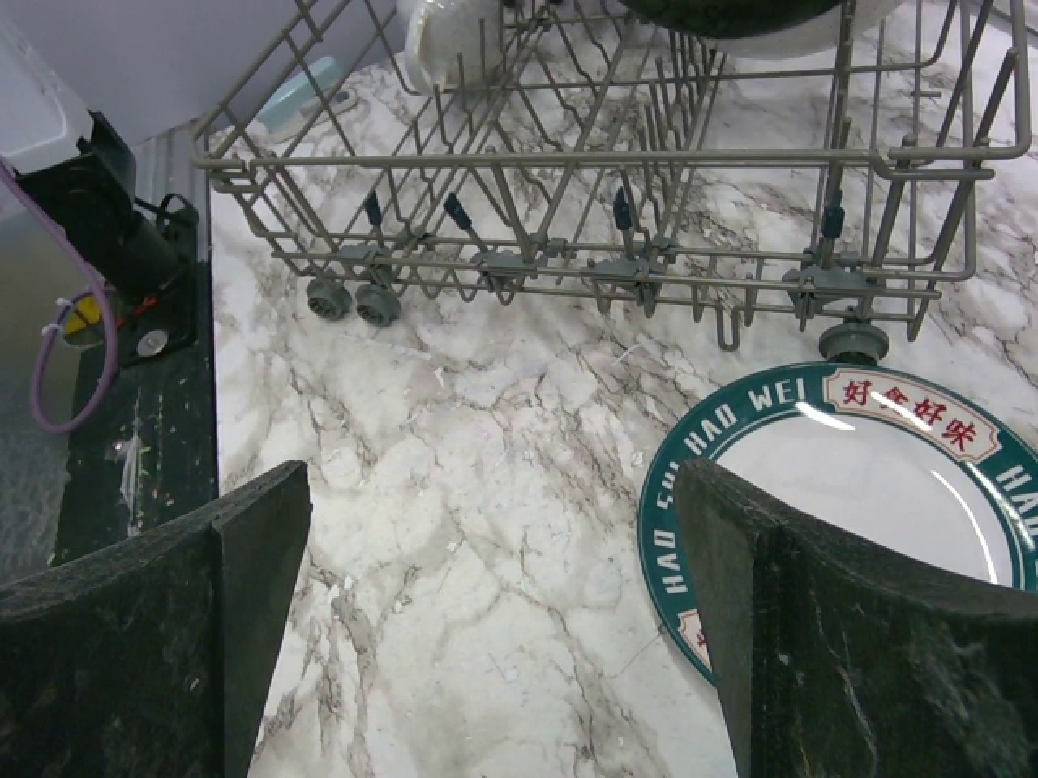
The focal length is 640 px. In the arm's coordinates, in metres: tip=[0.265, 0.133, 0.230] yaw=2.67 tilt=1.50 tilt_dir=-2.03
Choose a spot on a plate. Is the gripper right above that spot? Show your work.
Plate: pixel (878, 453)
Where the gripper would land: (603, 670)
Offset right in the image ~ 0.162 m
Offset up in the image ~ 0.101 m
Image right, in the arm's axes = (cos(yaw), sin(yaw)) = (cos(2.67), sin(2.67)) = (-0.891, 0.454)
Image up, in the arm's axes = (-sin(yaw), cos(yaw)) = (-0.454, -0.891)
Move = offset right * image right + offset up * image up = 0.162 * (-0.891, 0.454) + 0.101 * (-0.454, -0.891) = (-0.190, -0.016) m
Goal = tip + move = (0.265, 0.133) + (-0.190, -0.016) = (0.075, 0.117) m
Distance to move = sqrt((-0.190)**2 + (-0.016)**2) = 0.191 m
Lined up (within 0.02 m)? 0.191 >= 0.02, so no
